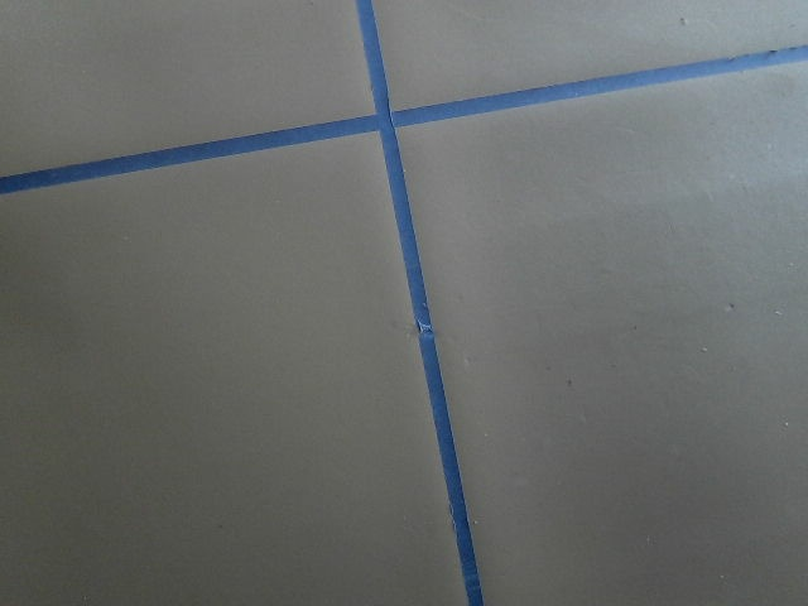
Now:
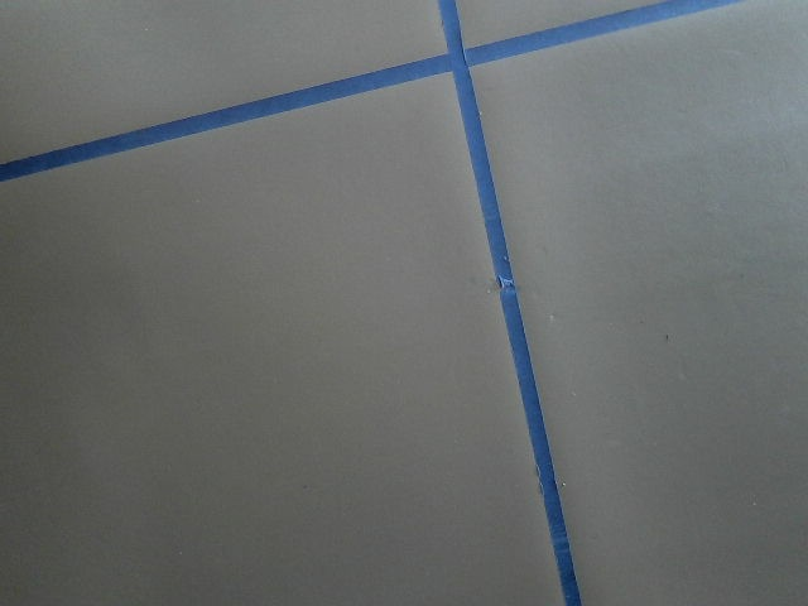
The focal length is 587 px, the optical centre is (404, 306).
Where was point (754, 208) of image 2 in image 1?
[645, 268]
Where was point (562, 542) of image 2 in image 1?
[473, 579]
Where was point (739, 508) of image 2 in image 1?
[635, 544]
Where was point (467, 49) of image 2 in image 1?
[394, 112]
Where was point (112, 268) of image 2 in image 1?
[32, 301]
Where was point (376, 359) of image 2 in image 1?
[298, 398]
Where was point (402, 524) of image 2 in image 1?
[317, 564]
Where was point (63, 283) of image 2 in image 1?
out of view
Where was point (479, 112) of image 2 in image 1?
[403, 169]
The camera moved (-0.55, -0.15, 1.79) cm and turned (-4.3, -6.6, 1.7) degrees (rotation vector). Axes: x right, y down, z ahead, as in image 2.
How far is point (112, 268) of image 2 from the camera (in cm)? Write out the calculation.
Same point in image 1: (32, 301)
Lens distortion: small
With the camera's turn undone = (32, 301) rotated by (4.3, 6.6, -1.7) degrees = (119, 268)
Shift in x = 119 - 112 = 7 px, too small to triangulate
Depth by eye ≈ 35.9 cm
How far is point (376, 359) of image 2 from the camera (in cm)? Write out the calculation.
Same point in image 1: (298, 398)
Lens distortion: small
With the camera's turn undone = (298, 398) rotated by (4.3, 6.6, -1.7) degrees = (369, 354)
Shift in x = 369 - 376 = -7 px, too small to triangulate
Depth by eye ≈ 36.0 cm
